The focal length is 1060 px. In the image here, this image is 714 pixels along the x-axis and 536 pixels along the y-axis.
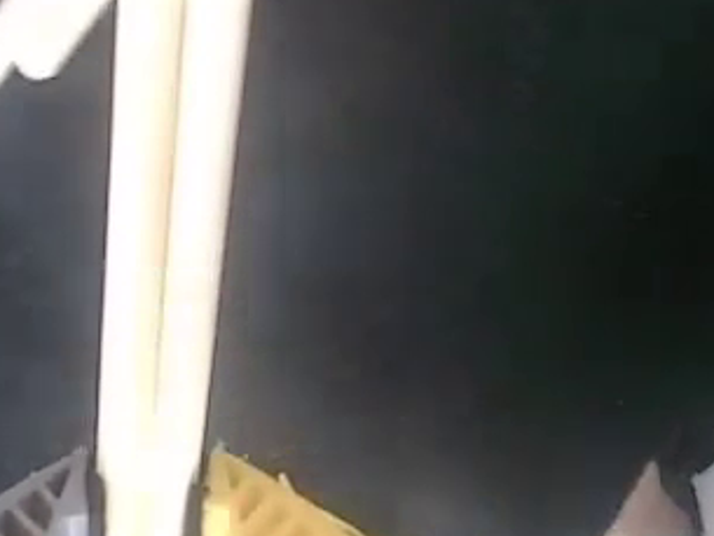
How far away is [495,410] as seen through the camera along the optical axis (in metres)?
0.197

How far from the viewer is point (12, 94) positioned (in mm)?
160

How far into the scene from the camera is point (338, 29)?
165 millimetres

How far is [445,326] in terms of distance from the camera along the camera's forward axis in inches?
7.41

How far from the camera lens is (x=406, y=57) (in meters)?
0.168

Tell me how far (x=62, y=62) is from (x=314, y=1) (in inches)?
1.54

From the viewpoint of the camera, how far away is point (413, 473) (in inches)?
7.83

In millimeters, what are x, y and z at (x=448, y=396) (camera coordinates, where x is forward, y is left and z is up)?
(194, -16, -23)

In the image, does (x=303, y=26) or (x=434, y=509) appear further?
(x=434, y=509)

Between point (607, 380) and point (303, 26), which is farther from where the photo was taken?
point (607, 380)

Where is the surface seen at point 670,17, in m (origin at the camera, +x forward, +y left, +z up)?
(0.173, -0.047, 0.038)

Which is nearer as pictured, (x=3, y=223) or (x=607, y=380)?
(x=3, y=223)

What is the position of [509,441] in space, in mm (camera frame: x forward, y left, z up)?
(200, -28, -32)

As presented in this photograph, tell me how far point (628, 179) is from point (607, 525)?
0.069 meters

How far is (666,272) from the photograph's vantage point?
19.1 cm

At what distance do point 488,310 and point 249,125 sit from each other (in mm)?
53

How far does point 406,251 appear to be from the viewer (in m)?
0.182

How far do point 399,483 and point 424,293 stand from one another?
0.039 meters

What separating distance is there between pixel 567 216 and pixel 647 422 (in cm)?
4.5

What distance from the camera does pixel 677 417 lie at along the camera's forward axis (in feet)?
0.666

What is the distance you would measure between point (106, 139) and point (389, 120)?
4.5 cm
